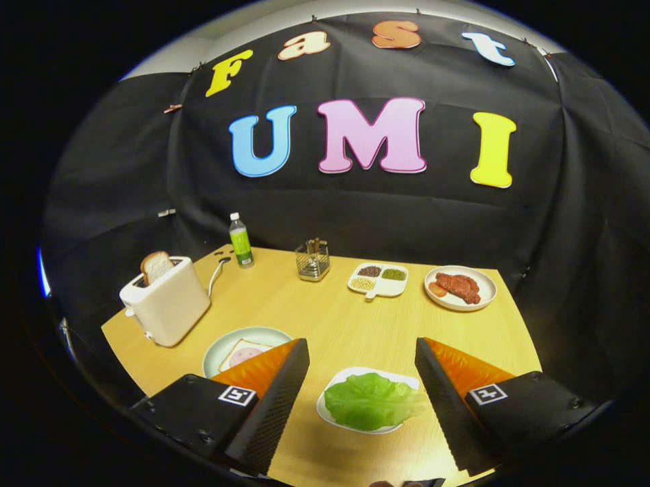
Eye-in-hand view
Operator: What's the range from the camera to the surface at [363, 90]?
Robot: The surface at [363, 90] sits about 56.8 cm away.
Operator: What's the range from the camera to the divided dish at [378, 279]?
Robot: The divided dish at [378, 279] sits about 58.5 cm away.
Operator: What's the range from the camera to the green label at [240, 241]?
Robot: The green label at [240, 241] sits about 73.4 cm away.
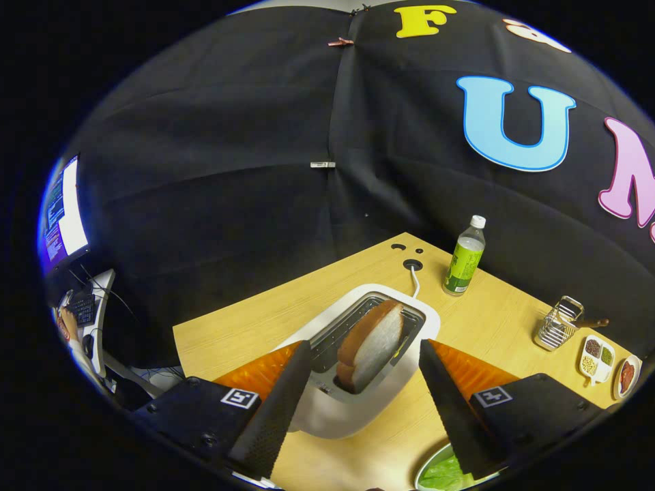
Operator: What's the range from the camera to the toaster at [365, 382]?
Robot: The toaster at [365, 382] sits about 14.7 cm away.
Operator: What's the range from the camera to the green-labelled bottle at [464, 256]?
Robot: The green-labelled bottle at [464, 256] sits about 39.2 cm away.
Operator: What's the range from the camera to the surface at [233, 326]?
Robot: The surface at [233, 326] sits about 40.0 cm away.
